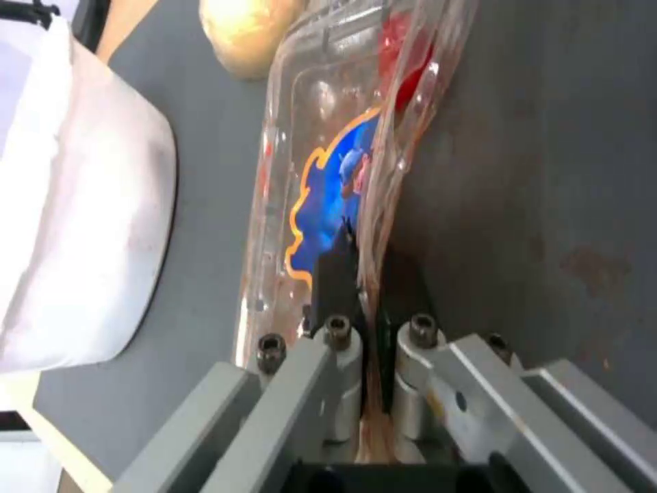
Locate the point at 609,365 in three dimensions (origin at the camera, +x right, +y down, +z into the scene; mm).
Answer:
(82, 26, 97)

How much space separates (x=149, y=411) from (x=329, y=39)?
0.241 metres

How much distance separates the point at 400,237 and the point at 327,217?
0.033 metres

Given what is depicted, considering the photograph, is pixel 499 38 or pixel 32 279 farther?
pixel 32 279

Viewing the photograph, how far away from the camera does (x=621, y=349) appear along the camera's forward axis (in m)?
0.096

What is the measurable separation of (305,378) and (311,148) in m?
0.100

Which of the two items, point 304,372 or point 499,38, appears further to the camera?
point 499,38

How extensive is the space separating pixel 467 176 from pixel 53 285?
0.246 m

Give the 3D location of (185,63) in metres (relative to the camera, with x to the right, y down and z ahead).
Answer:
(-0.141, -0.135, 0.326)

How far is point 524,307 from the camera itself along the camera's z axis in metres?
0.113

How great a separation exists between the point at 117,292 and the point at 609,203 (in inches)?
11.21

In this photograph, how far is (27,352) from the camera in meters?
0.220

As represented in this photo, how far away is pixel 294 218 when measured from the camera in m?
0.156

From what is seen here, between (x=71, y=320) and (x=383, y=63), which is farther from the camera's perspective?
(x=71, y=320)

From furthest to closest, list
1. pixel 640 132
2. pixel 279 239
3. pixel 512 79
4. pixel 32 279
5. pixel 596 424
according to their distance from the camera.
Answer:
pixel 32 279, pixel 279 239, pixel 512 79, pixel 640 132, pixel 596 424

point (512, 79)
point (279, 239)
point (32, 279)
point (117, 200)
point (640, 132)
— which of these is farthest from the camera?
point (117, 200)

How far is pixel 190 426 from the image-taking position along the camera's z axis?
0.220ft

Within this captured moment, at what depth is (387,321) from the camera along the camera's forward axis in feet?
0.326

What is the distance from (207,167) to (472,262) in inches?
8.26

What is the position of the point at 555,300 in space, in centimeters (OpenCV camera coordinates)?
(7.4, 1.3, 10.8)

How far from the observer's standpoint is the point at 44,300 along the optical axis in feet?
0.687

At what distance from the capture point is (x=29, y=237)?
0.192 meters

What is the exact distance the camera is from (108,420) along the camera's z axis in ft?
0.977
